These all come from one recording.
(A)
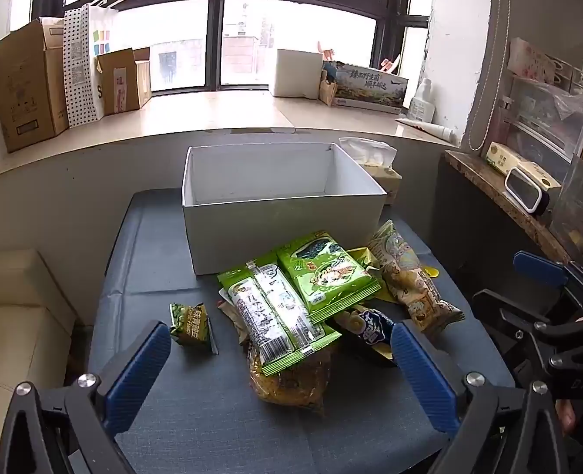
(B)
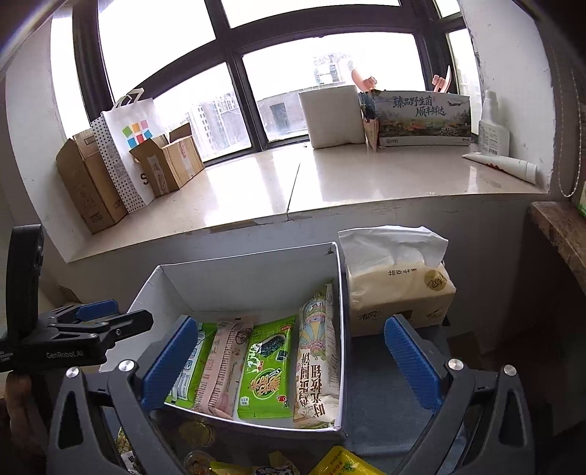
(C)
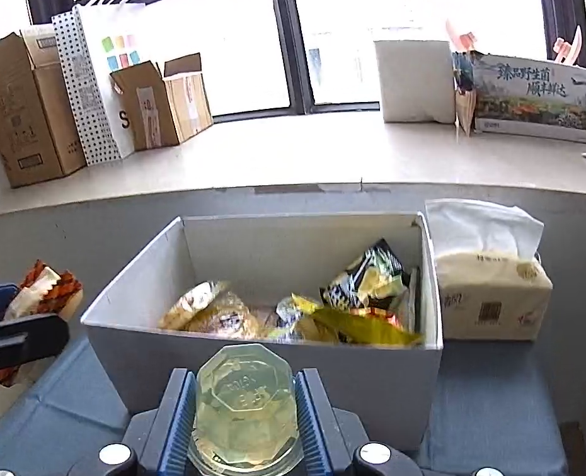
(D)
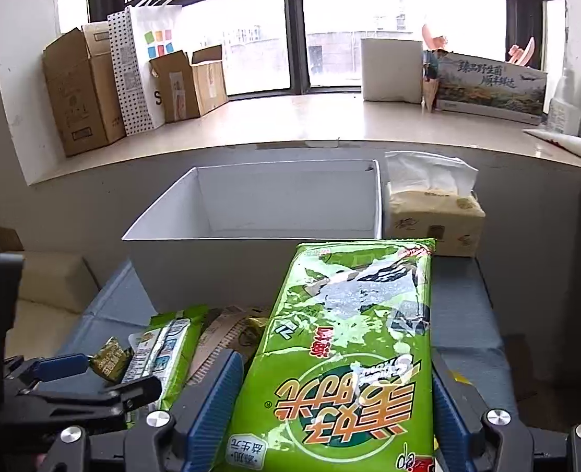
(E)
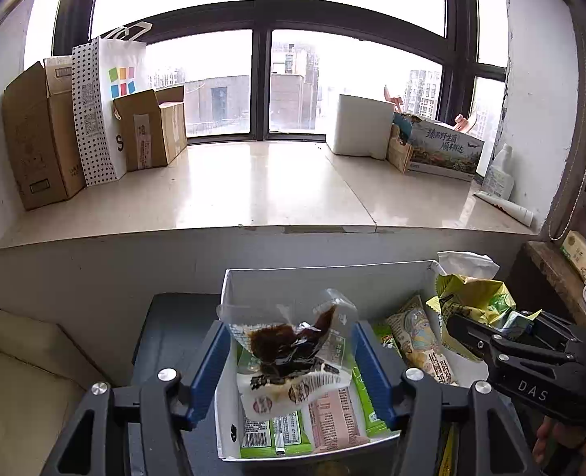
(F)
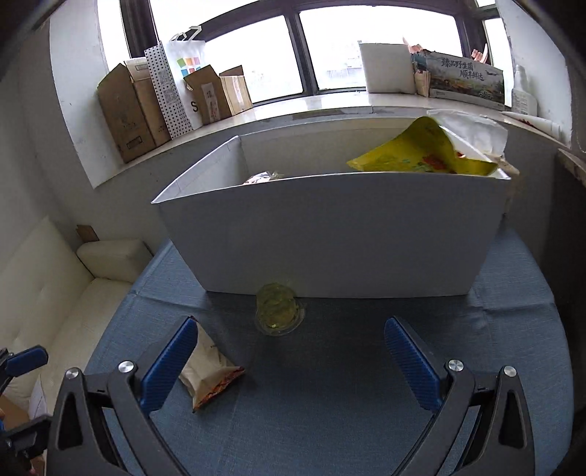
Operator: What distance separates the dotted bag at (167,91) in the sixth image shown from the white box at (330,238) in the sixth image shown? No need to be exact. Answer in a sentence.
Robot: distance from the dotted bag at (167,91) in the sixth image shown to the white box at (330,238) in the sixth image shown is roughly 81 centimetres
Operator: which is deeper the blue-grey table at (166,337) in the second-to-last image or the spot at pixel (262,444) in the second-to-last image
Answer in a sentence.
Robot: Between the blue-grey table at (166,337) in the second-to-last image and the spot at pixel (262,444) in the second-to-last image, the greater distance from the camera belongs to the blue-grey table at (166,337) in the second-to-last image.
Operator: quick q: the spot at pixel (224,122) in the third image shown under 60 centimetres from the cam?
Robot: No.
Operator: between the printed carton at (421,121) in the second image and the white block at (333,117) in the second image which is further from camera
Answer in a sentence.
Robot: For the printed carton at (421,121) in the second image versus the white block at (333,117) in the second image, the deeper object is the white block.
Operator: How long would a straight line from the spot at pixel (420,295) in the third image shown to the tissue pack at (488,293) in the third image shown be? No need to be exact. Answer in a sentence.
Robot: Going straight from the spot at pixel (420,295) in the third image shown to the tissue pack at (488,293) in the third image shown covers 7 centimetres.
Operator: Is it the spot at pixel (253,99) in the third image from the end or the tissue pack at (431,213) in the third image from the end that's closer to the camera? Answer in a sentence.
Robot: Comparing how far the spot at pixel (253,99) in the third image from the end and the tissue pack at (431,213) in the third image from the end are from the camera, the nearer is the tissue pack at (431,213) in the third image from the end.
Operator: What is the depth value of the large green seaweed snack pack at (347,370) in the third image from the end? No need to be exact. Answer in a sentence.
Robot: As far as I can tell, the large green seaweed snack pack at (347,370) in the third image from the end is 10 centimetres from the camera.
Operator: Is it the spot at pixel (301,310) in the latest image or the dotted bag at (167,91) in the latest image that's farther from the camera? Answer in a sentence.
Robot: Between the spot at pixel (301,310) in the latest image and the dotted bag at (167,91) in the latest image, the one lying at greater depth is the dotted bag at (167,91) in the latest image.
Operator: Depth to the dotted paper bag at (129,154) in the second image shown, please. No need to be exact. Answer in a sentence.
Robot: The dotted paper bag at (129,154) in the second image shown is at a depth of 58 centimetres.
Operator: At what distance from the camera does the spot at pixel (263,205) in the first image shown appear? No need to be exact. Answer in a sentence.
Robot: The distance between the lens and the spot at pixel (263,205) in the first image shown is 33 centimetres.
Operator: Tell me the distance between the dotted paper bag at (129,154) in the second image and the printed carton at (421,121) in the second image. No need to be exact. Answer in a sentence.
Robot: The vector from the dotted paper bag at (129,154) in the second image to the printed carton at (421,121) in the second image has a length of 92 centimetres.
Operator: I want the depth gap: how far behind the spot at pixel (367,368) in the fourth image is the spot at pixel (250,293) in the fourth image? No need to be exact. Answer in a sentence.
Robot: The spot at pixel (250,293) in the fourth image sits deeper in the scene than the spot at pixel (367,368) in the fourth image, by 24 centimetres.
